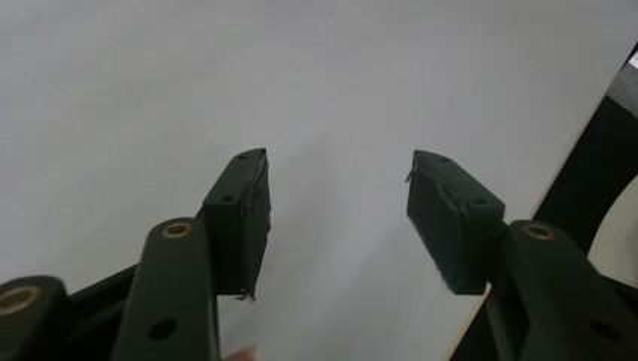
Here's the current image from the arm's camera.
In this picture, how far from the camera is the surface at (501, 154) (centimetres)? The surface at (501, 154) sits about 18.9 cm away.
In this picture, how far from the camera is the surface at (507, 65) (centimetres)? The surface at (507, 65) sits about 21.4 cm away.
In this picture, how far from the camera is the surface at (434, 54) (centimetres)? The surface at (434, 54) sits about 20.3 cm away.
In this picture, how far from the camera is the surface at (396, 214) (centimetres)? The surface at (396, 214) sits about 16.3 cm away.
In this picture, how far from the camera is the surface at (206, 285) (centimetres)? The surface at (206, 285) sits about 6.1 cm away.
In this picture, how far from the camera is the surface at (518, 276) (centimetres)? The surface at (518, 276) sits about 6.3 cm away.
